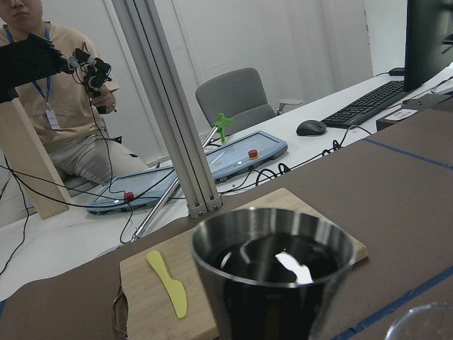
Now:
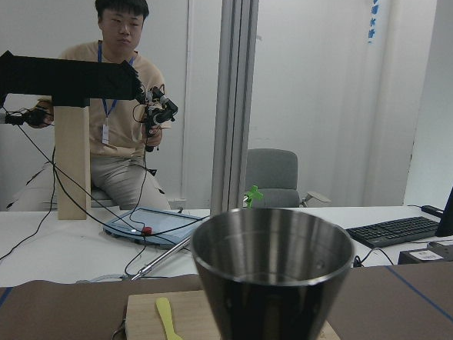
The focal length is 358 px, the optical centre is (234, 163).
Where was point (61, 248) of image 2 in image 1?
[53, 244]
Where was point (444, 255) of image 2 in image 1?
[419, 108]
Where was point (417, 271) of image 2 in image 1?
[394, 132]
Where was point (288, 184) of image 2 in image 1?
[257, 101]
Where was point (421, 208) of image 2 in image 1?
[388, 73]
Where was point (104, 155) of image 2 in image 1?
[63, 141]
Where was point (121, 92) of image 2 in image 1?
[42, 69]
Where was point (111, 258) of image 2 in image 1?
[104, 235]
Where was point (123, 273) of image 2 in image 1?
[119, 243]
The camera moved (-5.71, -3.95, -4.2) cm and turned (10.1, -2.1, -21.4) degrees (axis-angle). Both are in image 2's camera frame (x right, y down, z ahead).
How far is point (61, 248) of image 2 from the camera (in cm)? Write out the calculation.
Match in image 1: (53, 244)
Lens distortion: small
Without the rotation = (53, 244) rotated by (-10.1, 2.1, 21.4) degrees = (33, 237)
Disparity in x = 33 − 61 = -28 px
Pixels from centre = 33 − 234 = -201 px
Depth = (focal length × move right − pixels from centre × move ahead) / disparity = (358 × (-5.71) − (-201) × (-4.2)) / (-28) = (-2044.18 − 844.2) / (-28) = -2888.38 / (-28) = 103.2 cm
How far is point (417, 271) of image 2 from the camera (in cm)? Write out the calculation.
Match in image 1: (394, 132)
Lens distortion: small
Without the rotation = (394, 132) rotated by (-10.1, 2.1, 21.4) degrees = (401, 259)
Disparity in x = 401 − 417 = -16 px
Pixels from centre = 401 − 234 = 167 px
Depth = (focal length × move right − pixels from centre × move ahead) / disparity = (358 × (-5.71) − 167 × (-4.2)) / (-16) = (-2044.18 − (-701.4)) / (-16) = -1342.78 / (-16) = 83.9 cm
